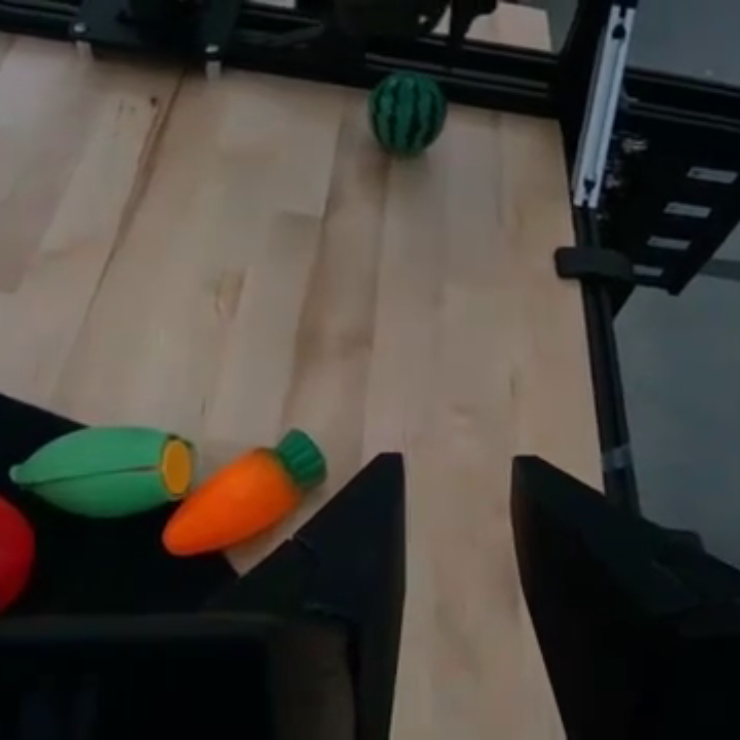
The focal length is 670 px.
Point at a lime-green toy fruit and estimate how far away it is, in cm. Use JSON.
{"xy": [112, 471], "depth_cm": 32.2}
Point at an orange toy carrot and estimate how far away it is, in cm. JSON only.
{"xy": [247, 494], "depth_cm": 34.2}
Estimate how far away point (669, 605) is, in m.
0.061
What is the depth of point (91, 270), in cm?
44.4
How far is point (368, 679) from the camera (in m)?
0.068
